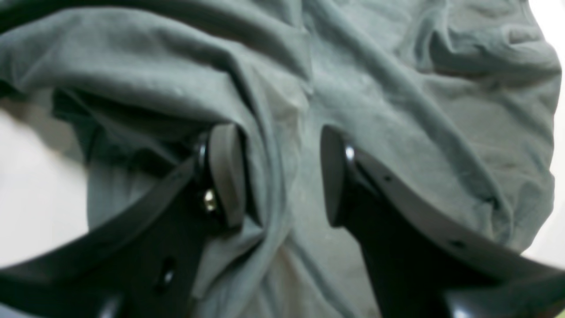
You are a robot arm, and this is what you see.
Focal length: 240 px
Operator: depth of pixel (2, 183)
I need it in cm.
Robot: 14.8cm
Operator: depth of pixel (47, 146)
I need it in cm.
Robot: 15.3cm
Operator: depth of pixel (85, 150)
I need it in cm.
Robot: 14.8cm
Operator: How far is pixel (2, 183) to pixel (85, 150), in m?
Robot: 0.058m
